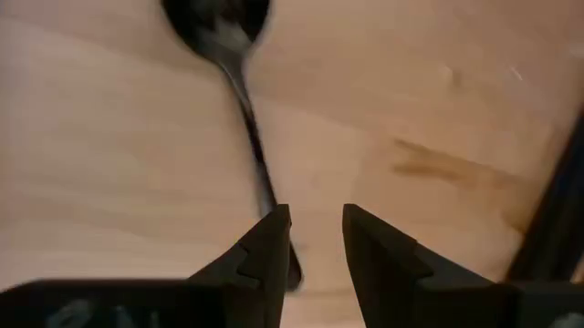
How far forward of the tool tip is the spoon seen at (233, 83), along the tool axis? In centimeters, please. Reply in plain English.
Roughly 2.3 centimeters ahead of the tips.
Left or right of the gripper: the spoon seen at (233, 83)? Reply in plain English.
The answer is left.
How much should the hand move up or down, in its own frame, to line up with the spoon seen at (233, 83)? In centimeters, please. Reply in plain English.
You need 4.5 centimeters up.
